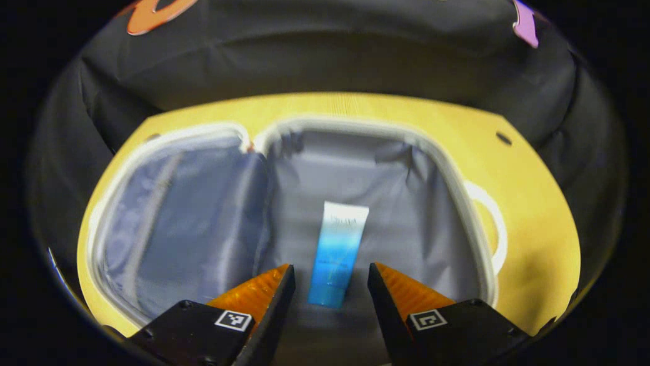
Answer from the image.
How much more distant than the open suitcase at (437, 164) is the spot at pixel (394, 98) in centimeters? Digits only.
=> 21.7
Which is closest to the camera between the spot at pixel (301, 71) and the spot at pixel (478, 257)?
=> spot at pixel (478, 257)
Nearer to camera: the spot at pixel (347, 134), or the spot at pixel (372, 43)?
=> spot at pixel (347, 134)
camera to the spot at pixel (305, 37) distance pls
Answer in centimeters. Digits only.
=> 29.5
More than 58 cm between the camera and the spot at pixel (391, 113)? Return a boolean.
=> false
